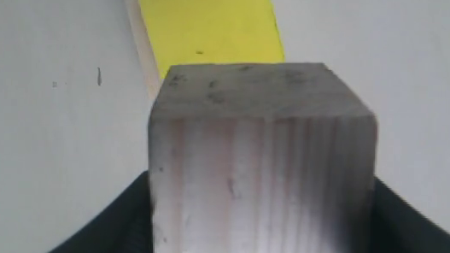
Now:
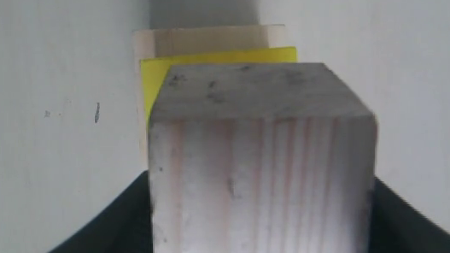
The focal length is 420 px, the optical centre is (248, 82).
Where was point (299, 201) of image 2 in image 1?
moved
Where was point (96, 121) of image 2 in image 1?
[99, 85]
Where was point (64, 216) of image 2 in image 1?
[84, 175]
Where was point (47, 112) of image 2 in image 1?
[53, 83]
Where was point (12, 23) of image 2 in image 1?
[7, 6]
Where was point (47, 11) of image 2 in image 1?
out of view
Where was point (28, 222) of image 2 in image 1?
[52, 185]
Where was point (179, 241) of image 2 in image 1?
moved
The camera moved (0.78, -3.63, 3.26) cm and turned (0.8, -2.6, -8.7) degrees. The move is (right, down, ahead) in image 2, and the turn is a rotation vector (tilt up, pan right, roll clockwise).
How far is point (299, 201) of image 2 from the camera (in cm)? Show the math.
Match in image 1: it moved, so can't triangulate
Estimated depth ≈ 8.6 cm
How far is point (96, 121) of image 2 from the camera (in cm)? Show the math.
Match in image 1: (99, 85)
Lens distortion: small
Without the rotation = (99, 85) rotated by (-0.8, 2.6, 8.7) degrees = (121, 70)
Parallax in y = 70 - 121 = -51 px
Pixels from centre = 70 - 82 = -12 px
Depth = (focal length * move down - pixels from centre * move ahead) / parallax = (420 * (-3.63) - (-12) * 3.26) / (-51) = (-1524.6 - (-39.12)) / (-51) = -1485.48 / (-51) = 29.1 cm
